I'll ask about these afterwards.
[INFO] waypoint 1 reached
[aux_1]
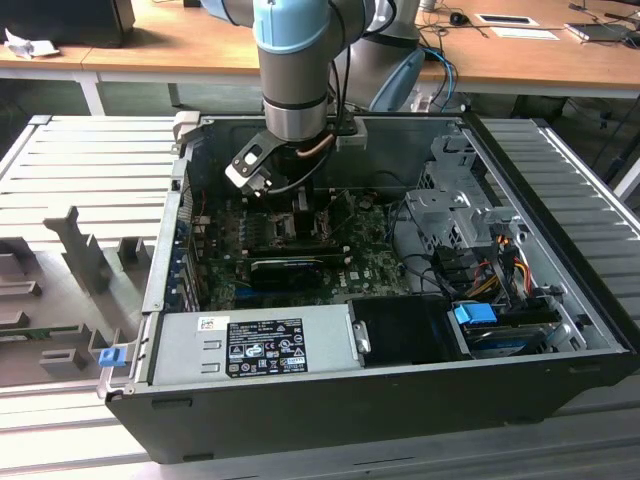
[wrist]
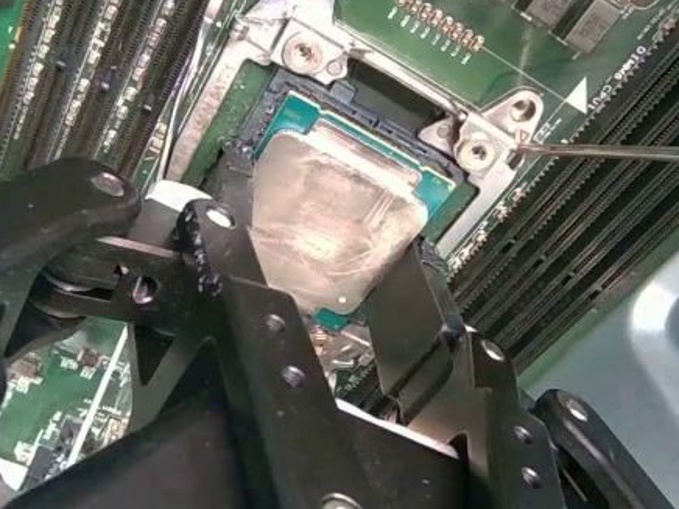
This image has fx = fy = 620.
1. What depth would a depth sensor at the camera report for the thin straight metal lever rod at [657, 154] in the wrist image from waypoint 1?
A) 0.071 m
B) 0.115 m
B)
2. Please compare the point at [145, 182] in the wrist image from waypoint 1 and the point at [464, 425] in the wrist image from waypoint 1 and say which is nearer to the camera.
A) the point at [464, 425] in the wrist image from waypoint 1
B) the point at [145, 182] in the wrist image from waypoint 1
A)
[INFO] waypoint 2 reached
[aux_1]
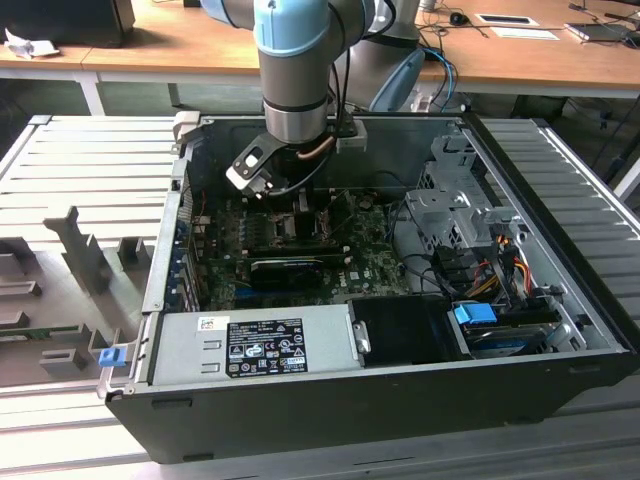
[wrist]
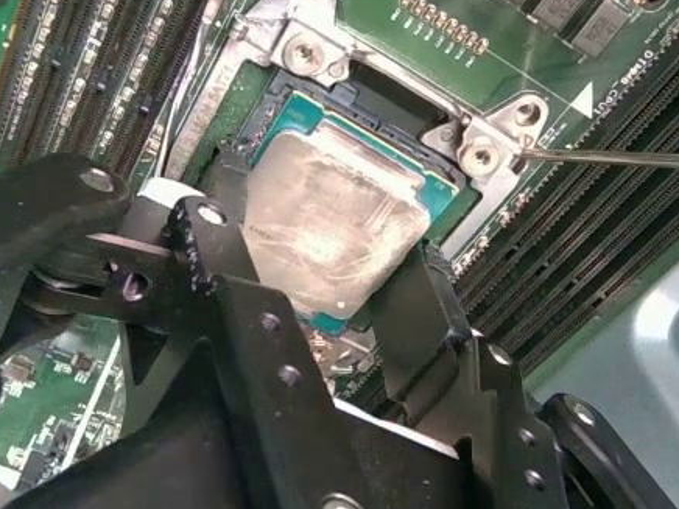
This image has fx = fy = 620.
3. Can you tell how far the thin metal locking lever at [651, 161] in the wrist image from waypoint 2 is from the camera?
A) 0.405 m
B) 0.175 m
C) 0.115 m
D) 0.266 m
C)
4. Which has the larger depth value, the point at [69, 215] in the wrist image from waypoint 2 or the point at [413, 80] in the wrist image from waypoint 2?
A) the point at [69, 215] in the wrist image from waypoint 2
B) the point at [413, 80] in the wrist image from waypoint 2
B)
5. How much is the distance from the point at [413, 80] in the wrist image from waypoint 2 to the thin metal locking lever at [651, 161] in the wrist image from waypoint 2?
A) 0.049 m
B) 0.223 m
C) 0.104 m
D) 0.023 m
A)
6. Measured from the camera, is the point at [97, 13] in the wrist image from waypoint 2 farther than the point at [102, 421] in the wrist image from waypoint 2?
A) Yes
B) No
B)
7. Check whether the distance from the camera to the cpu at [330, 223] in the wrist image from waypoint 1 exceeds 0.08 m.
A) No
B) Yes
B)
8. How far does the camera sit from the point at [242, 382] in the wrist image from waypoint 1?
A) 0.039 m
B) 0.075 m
B)
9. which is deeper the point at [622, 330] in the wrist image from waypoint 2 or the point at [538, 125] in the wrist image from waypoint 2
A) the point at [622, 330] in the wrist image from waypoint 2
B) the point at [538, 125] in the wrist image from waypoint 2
A)
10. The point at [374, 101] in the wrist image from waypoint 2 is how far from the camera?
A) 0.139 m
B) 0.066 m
A)
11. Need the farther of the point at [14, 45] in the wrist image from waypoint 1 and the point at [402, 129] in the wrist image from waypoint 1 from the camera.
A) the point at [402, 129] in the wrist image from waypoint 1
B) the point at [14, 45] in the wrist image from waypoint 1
A)
